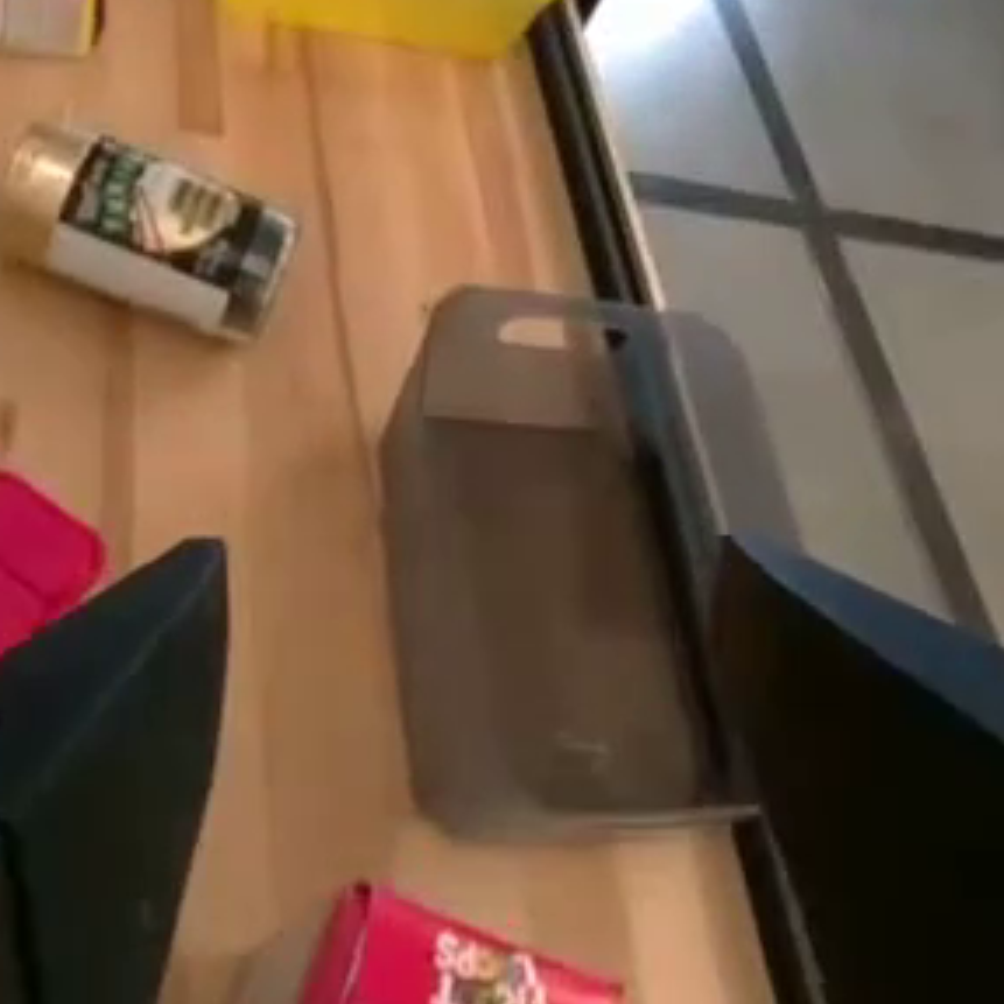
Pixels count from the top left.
depth from camera for the dark seasoning can near x=127, y=222
Report lengths in centimetres. Leave out the unit. 43.4
Give your best guess for how wide the dark seasoning can near x=127, y=222 is. Report lengths in centimetres. Leave out the unit. 5.6
What's the biggest dimension of the dark seasoning can near x=127, y=222 (centimetres)? Leave out the unit. 10.9
